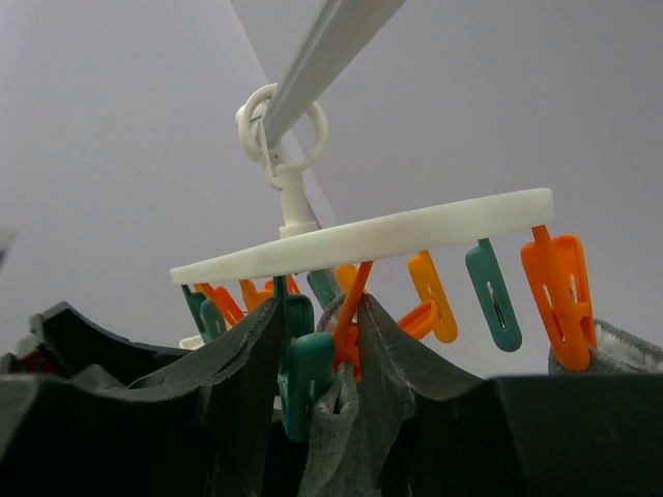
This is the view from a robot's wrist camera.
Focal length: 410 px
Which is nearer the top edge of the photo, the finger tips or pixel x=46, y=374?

The finger tips.

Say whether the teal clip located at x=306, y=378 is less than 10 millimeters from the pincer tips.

No.

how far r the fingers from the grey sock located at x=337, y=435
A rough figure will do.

2 inches.

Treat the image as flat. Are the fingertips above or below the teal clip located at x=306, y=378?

Above.

